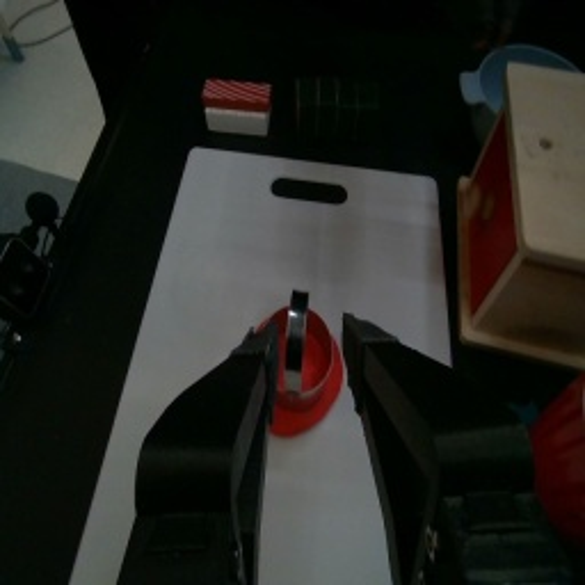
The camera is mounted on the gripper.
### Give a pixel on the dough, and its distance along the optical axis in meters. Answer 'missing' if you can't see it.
missing

### depth of the board @ <229, 275>
(in meters)
Answer 'missing' if you can't see it.
0.338 meters.

